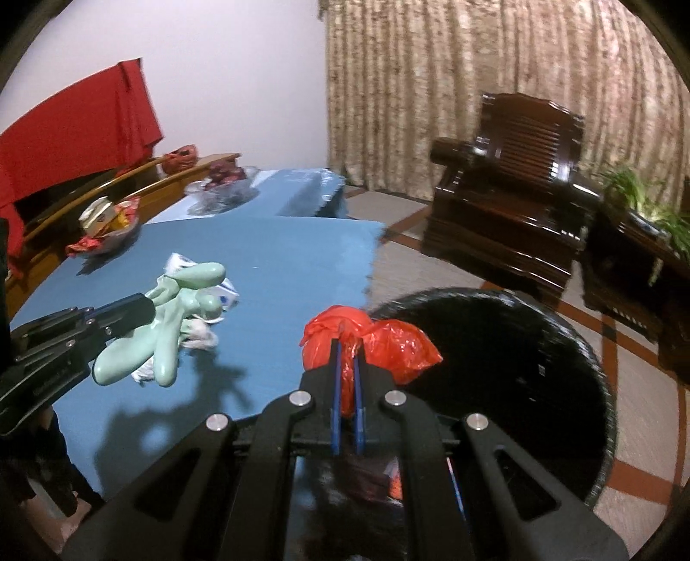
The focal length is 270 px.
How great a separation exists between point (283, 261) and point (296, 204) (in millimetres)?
407

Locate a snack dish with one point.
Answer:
(108, 233)

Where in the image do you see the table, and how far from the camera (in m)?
(280,250), 0.495 m

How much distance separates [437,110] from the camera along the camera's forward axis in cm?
164.2

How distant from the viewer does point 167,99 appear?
1.147 m

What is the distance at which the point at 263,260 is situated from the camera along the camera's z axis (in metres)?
0.476

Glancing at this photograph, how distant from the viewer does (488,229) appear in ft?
3.529

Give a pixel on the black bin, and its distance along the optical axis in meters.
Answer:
(561,328), 0.248 meters

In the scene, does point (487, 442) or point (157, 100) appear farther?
point (157, 100)

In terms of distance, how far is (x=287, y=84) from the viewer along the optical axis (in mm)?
1801

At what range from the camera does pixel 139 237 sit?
0.640m

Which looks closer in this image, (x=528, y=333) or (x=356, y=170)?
(x=528, y=333)

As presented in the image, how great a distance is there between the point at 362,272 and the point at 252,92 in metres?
2.063

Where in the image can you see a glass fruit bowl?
(224,186)

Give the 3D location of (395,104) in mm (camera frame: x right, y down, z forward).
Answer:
(412, -1480, 1813)

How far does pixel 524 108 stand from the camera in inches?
42.65

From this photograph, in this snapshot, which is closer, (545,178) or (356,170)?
(545,178)

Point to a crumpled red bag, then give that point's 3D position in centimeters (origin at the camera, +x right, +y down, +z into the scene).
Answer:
[380, 341], at (1.8, 3.1, 13.5)

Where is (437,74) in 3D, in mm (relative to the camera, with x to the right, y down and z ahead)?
(694, -1584, 1452)

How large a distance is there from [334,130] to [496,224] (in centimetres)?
197.6

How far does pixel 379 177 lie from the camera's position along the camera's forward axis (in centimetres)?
228.4

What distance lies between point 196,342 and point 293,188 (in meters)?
0.694
